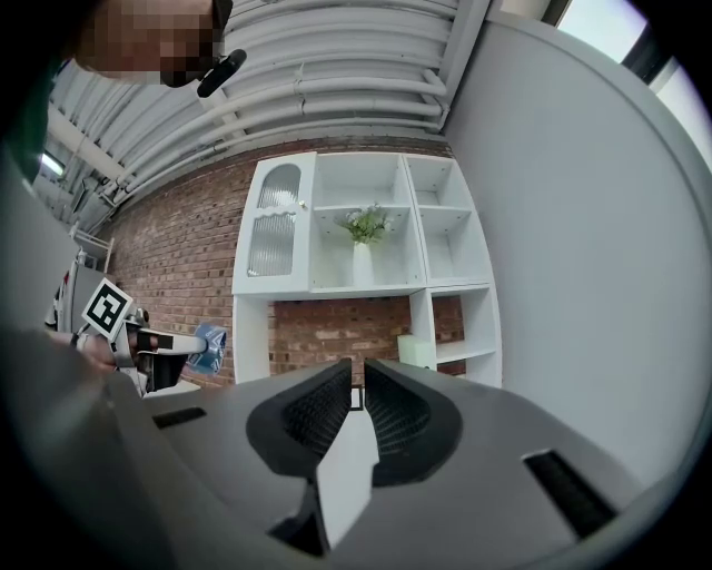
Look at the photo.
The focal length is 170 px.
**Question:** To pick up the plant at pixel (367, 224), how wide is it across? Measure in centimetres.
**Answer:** approximately 16.0 centimetres

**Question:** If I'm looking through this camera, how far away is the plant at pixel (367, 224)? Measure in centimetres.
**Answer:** approximately 60.2 centimetres

